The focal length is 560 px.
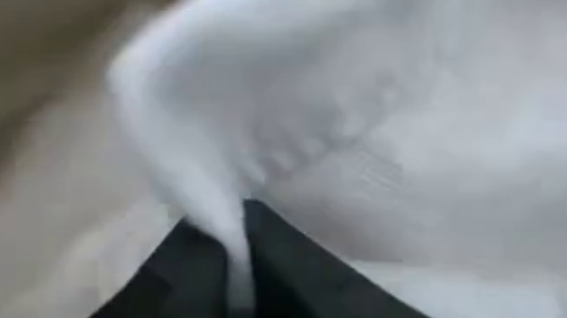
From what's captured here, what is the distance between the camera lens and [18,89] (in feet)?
0.906

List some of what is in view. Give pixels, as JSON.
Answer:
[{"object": "white garment", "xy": [191, 154]}]

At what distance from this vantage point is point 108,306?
0.061 m

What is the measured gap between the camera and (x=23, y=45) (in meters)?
0.245

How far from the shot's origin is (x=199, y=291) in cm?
6.6

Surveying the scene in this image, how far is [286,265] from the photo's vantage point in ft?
0.252
